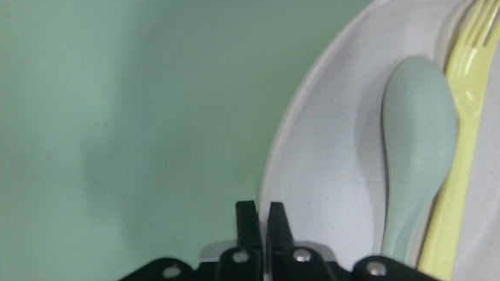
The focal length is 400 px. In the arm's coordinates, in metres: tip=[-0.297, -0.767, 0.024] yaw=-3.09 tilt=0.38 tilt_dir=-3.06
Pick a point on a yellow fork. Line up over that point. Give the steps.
Yellow fork: pixel (470, 59)
Where the gripper would land: (260, 229)
Gap right in the image ≈ 0.118 m
Gap up in the image ≈ 0.064 m
Image right, in the arm's axes = (cos(yaw), sin(yaw)) = (cos(-3.09), sin(-3.09)) = (-0.999, -0.052)
Image up, in the arm's axes = (-sin(yaw), cos(yaw)) = (0.052, -0.999)
Move = gap right * image right + gap up * image up = 0.118 * (-0.999, -0.052) + 0.064 * (0.052, -0.999) = (-0.115, -0.070) m
Goal = tip + move = (-0.297, -0.767) + (-0.115, -0.070) = (-0.412, -0.837) m
Distance to move = sqrt((-0.115)^2 + (-0.070)^2) = 0.135 m
Lined up before the move (within 0.02 m)? 0.135 >= 0.02, so no
